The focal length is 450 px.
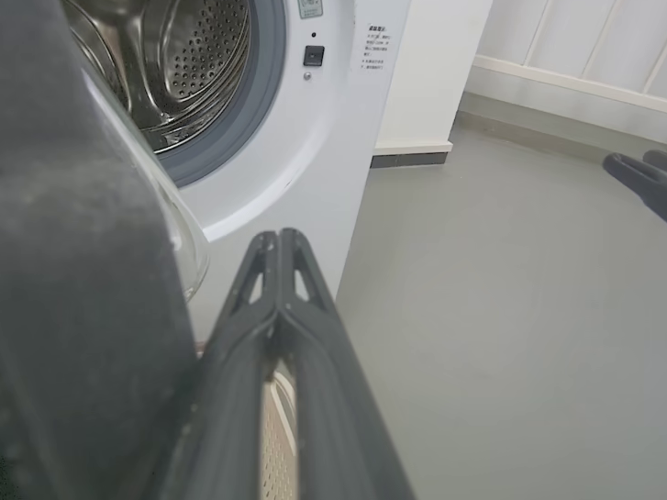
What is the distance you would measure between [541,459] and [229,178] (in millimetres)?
619

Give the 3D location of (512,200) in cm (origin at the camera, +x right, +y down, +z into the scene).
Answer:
(52.8, -15.0, 138.0)

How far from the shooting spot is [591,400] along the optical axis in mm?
826

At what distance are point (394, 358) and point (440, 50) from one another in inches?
34.01

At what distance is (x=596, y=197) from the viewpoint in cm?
147.8

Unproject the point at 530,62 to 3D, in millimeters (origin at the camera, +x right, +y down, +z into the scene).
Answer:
(759, -723, 1746)

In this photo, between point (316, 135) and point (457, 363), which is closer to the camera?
point (316, 135)

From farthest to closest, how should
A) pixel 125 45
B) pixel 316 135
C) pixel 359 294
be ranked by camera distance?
pixel 359 294 → pixel 125 45 → pixel 316 135

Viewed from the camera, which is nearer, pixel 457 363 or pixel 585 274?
pixel 457 363

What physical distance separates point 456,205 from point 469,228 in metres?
0.112

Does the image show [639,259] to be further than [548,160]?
No

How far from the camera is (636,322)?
1.011 metres

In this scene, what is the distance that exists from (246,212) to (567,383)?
25.75 inches

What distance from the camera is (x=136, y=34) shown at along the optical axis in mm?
743

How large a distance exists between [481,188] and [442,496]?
38.31 inches

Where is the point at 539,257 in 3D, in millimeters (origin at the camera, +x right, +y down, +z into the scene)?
(505, 15, 1158)

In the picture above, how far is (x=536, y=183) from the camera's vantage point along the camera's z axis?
150.2 cm

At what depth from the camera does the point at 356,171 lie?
592mm

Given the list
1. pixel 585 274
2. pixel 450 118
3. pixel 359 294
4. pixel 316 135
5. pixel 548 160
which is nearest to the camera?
pixel 316 135

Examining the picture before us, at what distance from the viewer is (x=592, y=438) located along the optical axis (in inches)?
30.12

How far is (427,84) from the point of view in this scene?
4.213 ft

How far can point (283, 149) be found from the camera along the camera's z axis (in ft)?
1.803

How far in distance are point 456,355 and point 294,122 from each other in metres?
0.540
